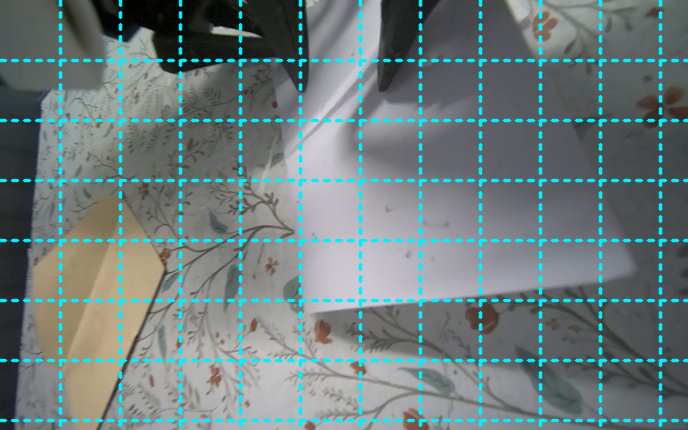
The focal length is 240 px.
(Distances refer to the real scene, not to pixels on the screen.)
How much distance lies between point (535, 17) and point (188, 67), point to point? about 17.5 cm
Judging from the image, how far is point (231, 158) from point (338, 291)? about 12.4 cm
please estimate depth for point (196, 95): about 20.9 cm
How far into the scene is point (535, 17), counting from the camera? about 9.8 cm
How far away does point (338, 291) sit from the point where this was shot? about 12.6 cm
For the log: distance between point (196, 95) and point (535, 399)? about 28.1 cm
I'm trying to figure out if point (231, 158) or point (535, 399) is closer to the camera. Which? point (535, 399)
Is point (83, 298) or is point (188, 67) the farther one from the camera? point (83, 298)
